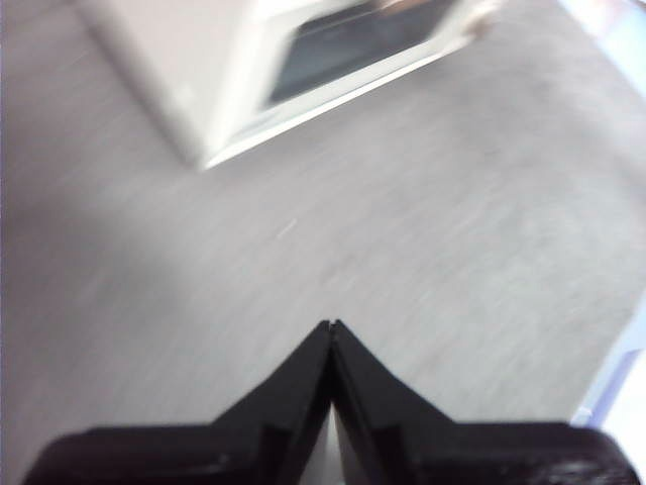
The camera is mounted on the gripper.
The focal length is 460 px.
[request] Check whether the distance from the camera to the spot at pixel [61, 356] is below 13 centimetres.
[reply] no
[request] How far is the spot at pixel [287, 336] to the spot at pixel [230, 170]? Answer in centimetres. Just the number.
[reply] 15.5
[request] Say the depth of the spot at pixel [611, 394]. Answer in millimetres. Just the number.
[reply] 468
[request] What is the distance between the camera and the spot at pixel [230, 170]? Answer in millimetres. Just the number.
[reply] 407
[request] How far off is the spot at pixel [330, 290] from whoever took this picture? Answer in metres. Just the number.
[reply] 0.399
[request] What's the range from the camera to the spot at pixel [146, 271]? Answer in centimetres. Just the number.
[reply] 34.9
